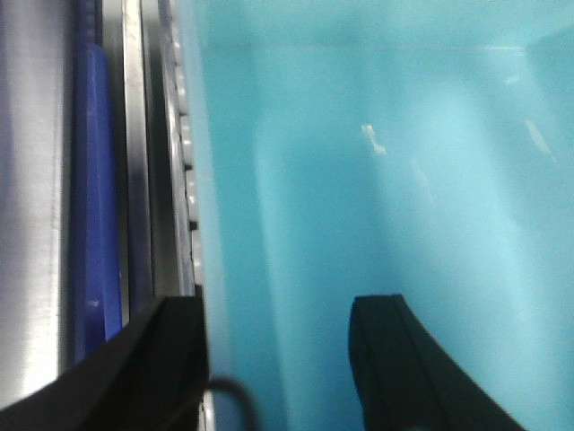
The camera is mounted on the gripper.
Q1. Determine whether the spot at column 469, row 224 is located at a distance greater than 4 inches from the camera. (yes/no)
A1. Yes.

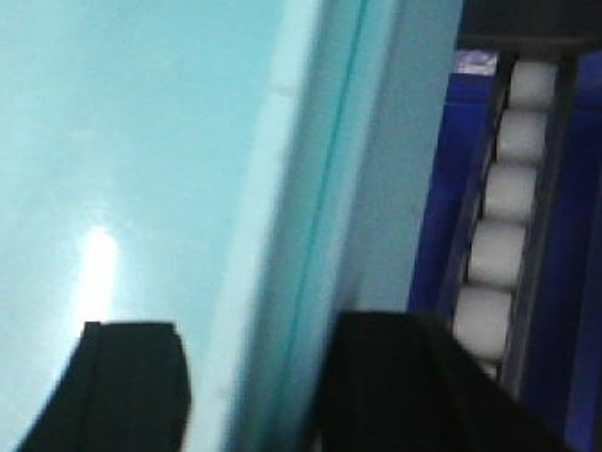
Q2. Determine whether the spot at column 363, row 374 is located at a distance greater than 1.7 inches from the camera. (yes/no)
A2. Yes.

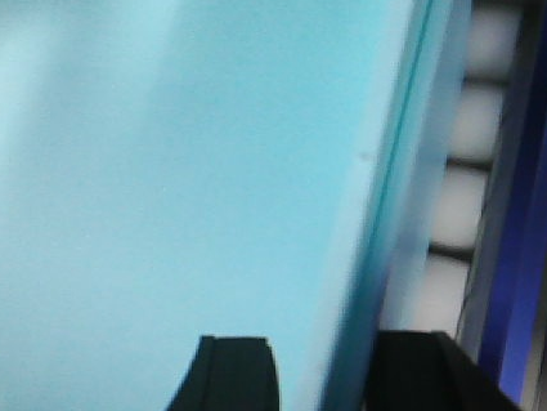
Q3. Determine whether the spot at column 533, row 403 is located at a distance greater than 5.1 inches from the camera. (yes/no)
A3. Yes.

